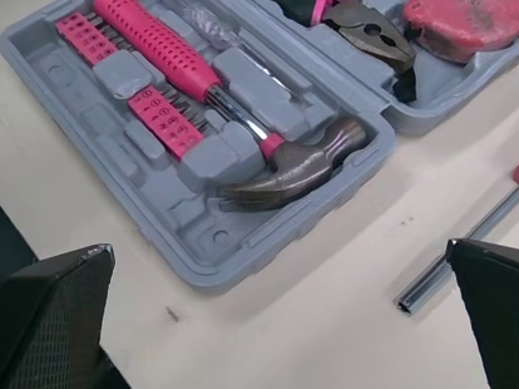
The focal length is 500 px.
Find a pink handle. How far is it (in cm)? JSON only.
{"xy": [164, 49], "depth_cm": 26.7}
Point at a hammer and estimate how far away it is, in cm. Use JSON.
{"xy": [304, 168], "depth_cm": 22.6}
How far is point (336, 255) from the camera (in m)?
0.223
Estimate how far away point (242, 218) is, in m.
0.226
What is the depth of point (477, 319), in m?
0.091
